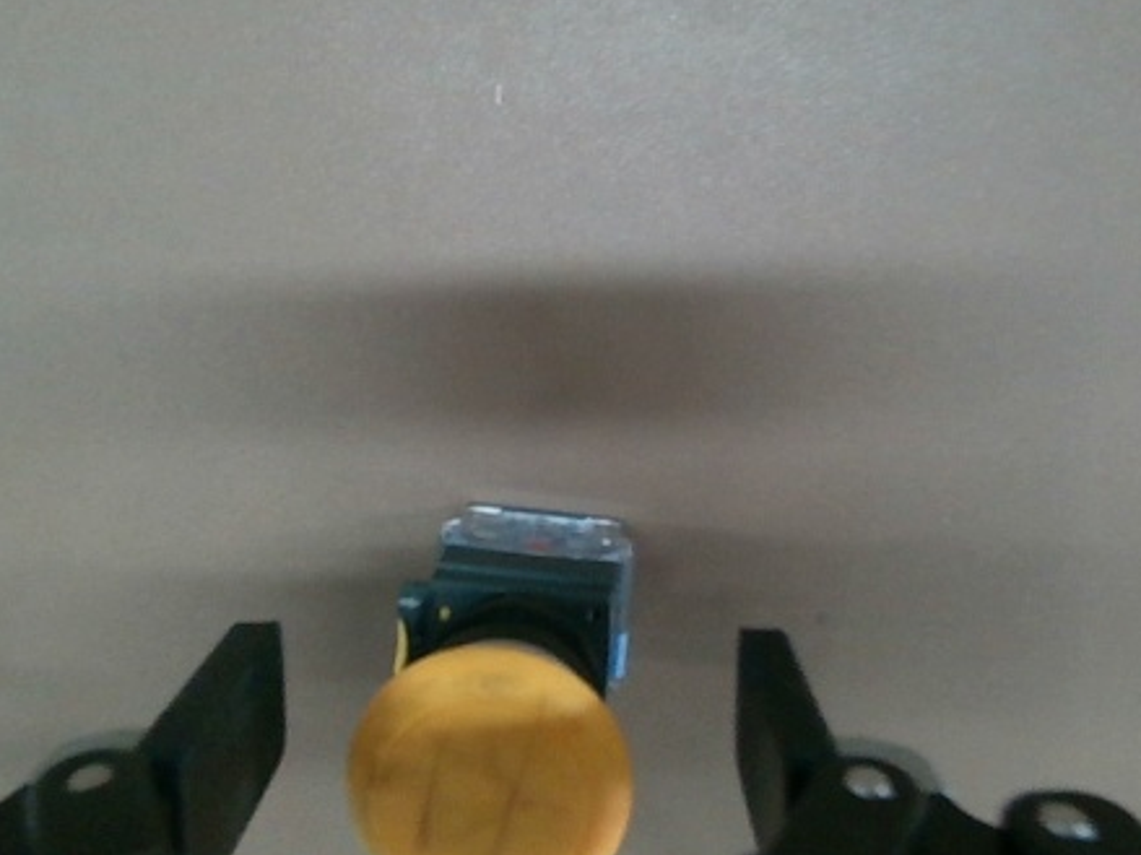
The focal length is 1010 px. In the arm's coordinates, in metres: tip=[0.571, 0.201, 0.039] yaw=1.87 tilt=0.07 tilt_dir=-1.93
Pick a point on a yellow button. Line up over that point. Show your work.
Yellow button: pixel (489, 775)
Where the gripper would land: (517, 671)
Error right in the picture ≈ -0.001 m
Error up in the picture ≈ -0.001 m
Picture right, in the arm's axes = (cos(yaw), sin(yaw)) = (cos(1.87), sin(1.87)) = (-0.295, 0.956)
Picture up, in the arm's axes = (-sin(yaw), cos(yaw)) = (-0.956, -0.295)
Move = error right * picture right + error up * picture up = -0.001 * (-0.295, 0.956) + (-0.001) * (-0.956, -0.295) = (0.001, -0.001) m
New position = tip + move = (0.571, 0.201) + (0.001, -0.001) = (0.572, 0.200) m
Distance to move = sqrt(0.001^2 + (-0.001)^2) = 0.001 m
Lined up to begin with (within 0.02 m)? 0.001 < 0.02, so yes
